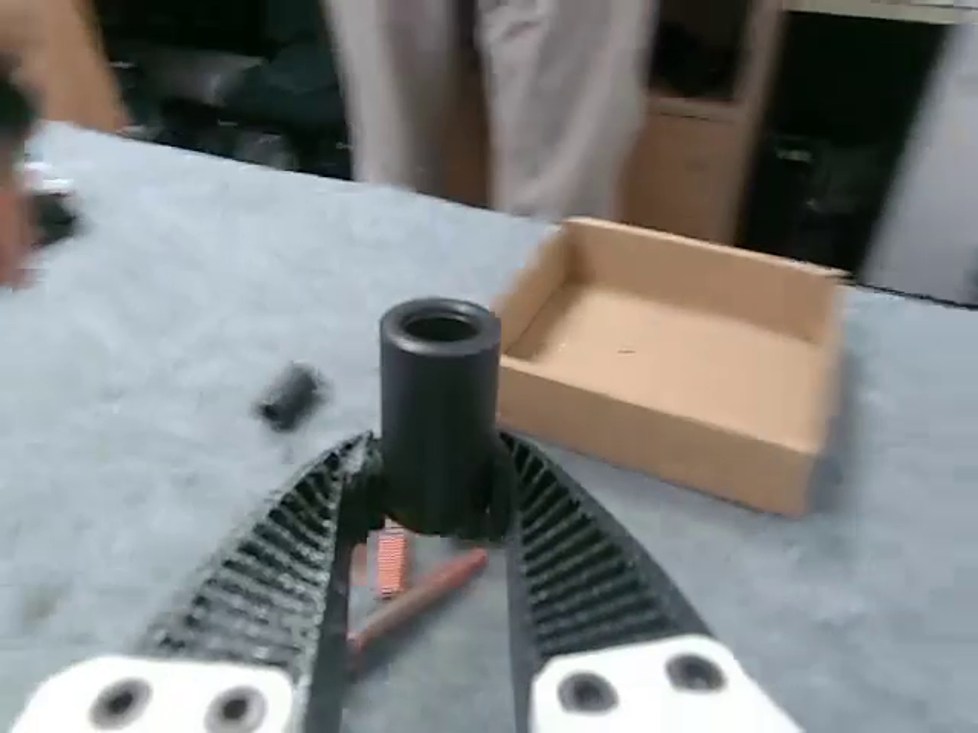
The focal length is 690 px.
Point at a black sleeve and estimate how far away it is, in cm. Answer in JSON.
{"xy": [440, 403], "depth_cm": 11.0}
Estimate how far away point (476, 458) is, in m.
0.118
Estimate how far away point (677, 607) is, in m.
0.089
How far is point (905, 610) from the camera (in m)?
0.249
